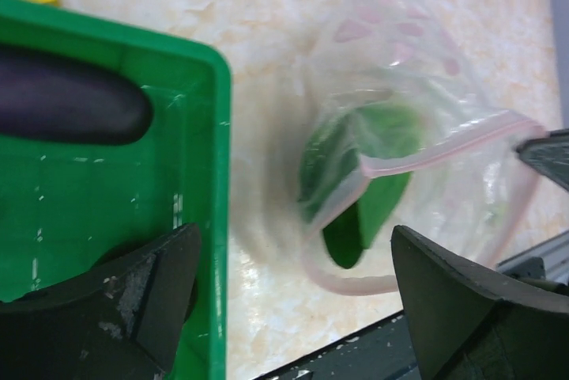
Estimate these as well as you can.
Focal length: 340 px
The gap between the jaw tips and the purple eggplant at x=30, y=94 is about 16cm.
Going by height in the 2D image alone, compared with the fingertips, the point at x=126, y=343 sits lower.
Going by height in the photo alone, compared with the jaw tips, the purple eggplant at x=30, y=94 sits higher.
